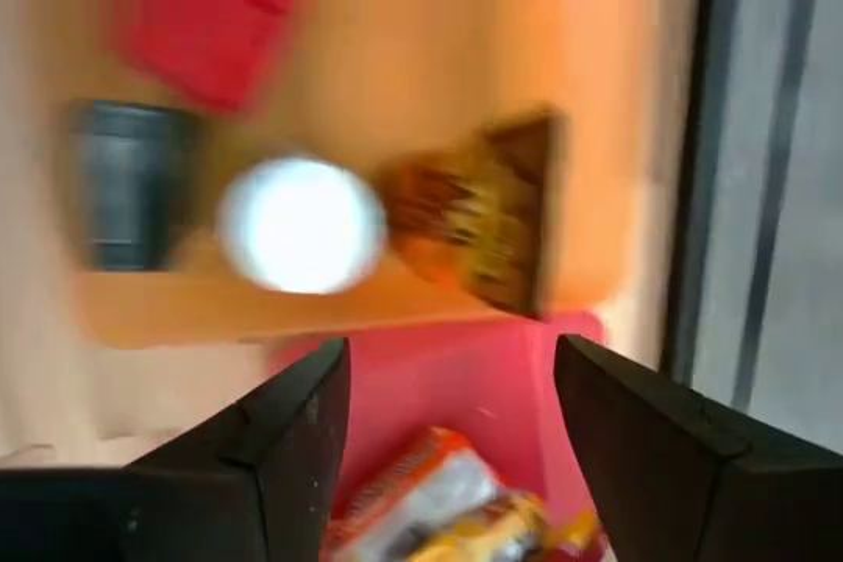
If a tool sweeps the white-lidded jar located at (302, 224) rightward in the camera image, does the white-lidded jar located at (302, 224) get closer to the brown packet located at (480, 227)?
[a] yes
[b] no
Answer: [a]
To narrow the gap between the brown packet located at (480, 227) and the white-lidded jar located at (302, 224) by nudging only the white-lidded jar located at (302, 224), which side of the white-lidded jar located at (302, 224) do you touch, left or right, in the camera's view?
[a] left
[b] right
Answer: [a]
